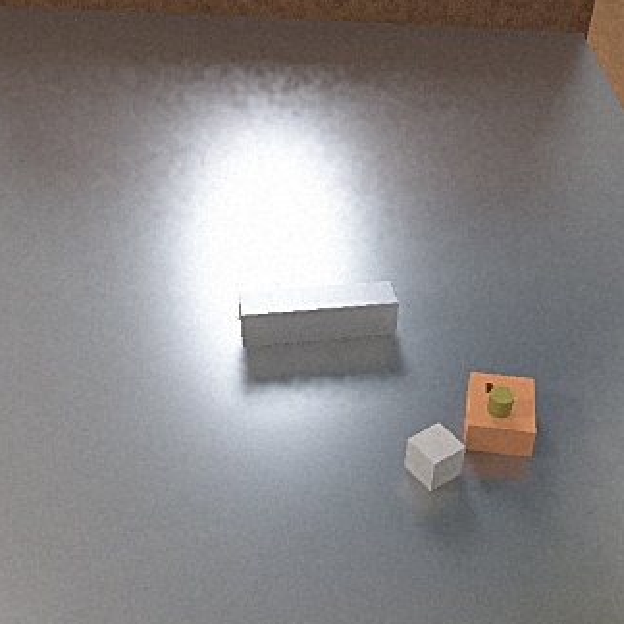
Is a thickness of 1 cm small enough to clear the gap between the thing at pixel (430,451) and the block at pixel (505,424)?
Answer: Yes.
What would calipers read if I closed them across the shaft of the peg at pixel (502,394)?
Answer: About 2 cm.
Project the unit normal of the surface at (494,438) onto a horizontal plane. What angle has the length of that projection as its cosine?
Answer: About 1°.
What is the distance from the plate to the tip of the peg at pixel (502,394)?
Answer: About 2 cm.
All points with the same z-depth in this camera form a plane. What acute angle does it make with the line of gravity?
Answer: About 39°.
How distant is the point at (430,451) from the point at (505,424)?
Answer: About 8 cm.
